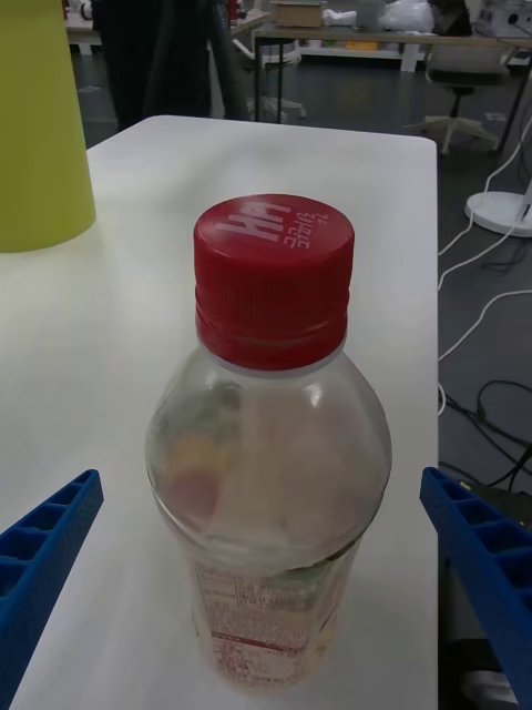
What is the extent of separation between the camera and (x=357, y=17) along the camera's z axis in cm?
224.4

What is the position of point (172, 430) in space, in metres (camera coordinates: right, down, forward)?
(-0.021, 0.017, 0.101)

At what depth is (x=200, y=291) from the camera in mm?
80

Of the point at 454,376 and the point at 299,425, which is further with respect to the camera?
the point at 454,376

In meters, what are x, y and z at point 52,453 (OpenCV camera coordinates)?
(-0.144, 0.066, 0.295)

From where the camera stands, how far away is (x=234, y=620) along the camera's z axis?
14.2cm

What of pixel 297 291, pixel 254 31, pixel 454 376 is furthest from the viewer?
pixel 254 31

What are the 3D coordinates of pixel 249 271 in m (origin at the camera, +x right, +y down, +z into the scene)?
(-0.002, -0.014, 0.071)

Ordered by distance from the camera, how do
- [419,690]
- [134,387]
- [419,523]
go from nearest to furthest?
[419,690] → [419,523] → [134,387]

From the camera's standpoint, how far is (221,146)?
790mm

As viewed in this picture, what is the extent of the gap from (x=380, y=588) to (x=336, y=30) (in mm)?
2737

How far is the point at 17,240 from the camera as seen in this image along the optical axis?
48.9cm

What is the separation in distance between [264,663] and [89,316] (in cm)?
33.2

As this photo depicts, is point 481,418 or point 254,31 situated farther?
point 254,31

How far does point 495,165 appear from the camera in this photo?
9.314 ft

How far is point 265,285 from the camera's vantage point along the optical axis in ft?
0.235

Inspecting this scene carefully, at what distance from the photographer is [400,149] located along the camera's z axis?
78.7 centimetres

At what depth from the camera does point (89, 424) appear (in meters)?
0.314

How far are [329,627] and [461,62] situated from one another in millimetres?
3357

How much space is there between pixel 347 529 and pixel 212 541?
0.032 m

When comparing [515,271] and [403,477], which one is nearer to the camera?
[403,477]

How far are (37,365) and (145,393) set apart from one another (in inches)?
4.01

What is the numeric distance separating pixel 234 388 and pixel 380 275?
16.22 inches
